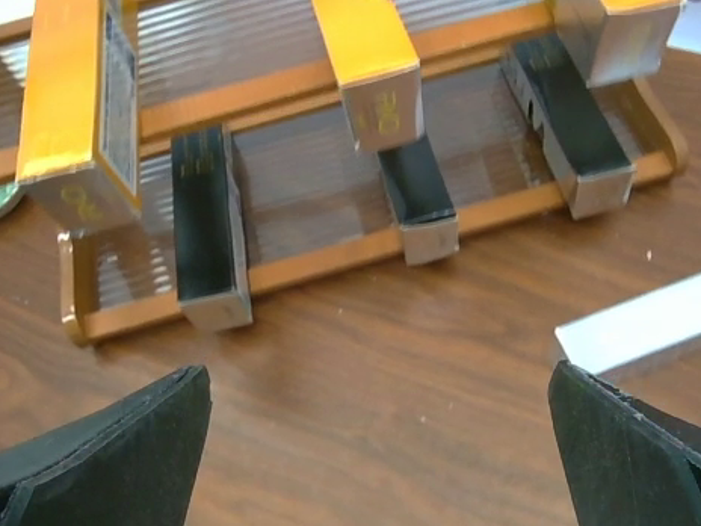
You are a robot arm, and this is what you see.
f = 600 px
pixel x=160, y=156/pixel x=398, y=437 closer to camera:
pixel x=398, y=437
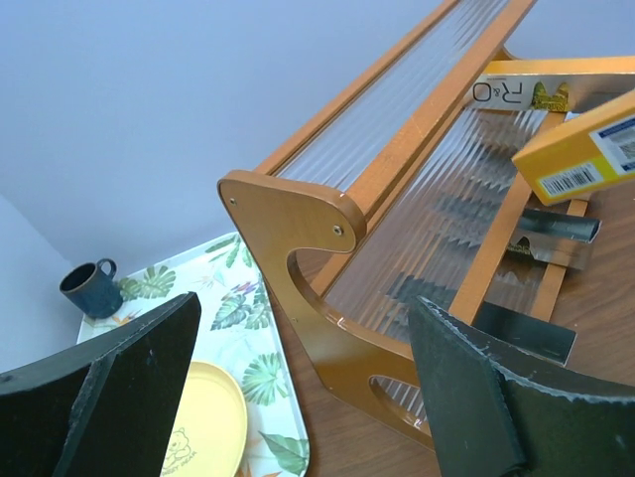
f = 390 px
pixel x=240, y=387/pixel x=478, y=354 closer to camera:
pixel x=478, y=354
